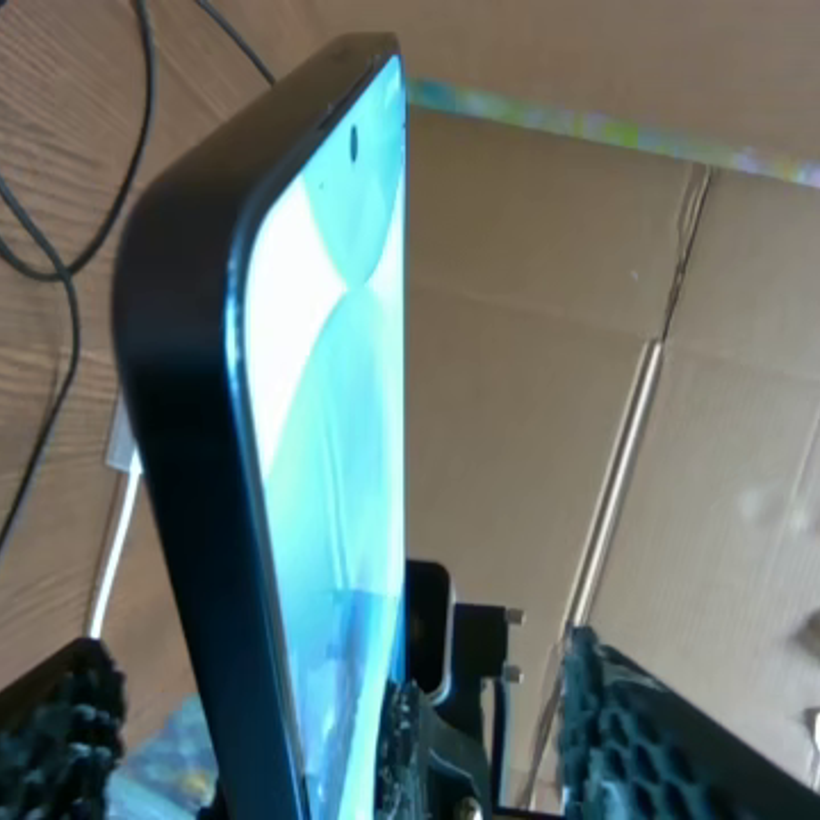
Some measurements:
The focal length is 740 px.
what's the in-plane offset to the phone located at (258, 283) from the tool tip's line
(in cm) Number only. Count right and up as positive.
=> -0.5, 5.9
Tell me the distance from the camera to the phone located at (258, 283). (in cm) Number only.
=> 4.7
